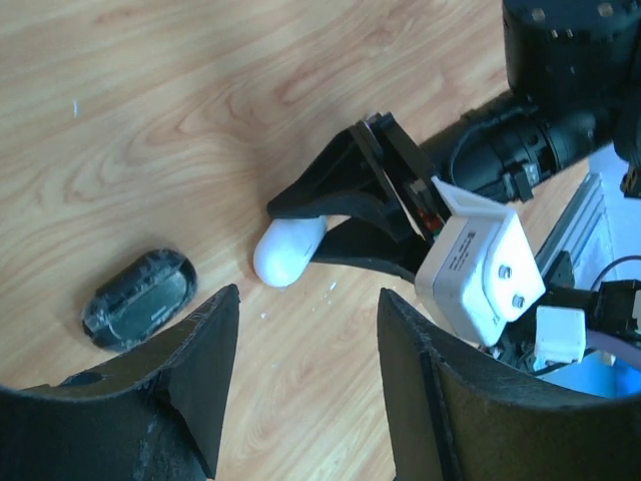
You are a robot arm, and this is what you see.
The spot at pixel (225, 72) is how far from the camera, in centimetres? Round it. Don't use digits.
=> Twenty-eight centimetres
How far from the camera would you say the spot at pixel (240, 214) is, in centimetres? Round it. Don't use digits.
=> Thirty centimetres
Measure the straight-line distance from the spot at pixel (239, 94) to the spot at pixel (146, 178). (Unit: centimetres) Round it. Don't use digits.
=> Nine centimetres
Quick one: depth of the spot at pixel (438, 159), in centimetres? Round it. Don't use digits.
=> Twenty-four centimetres
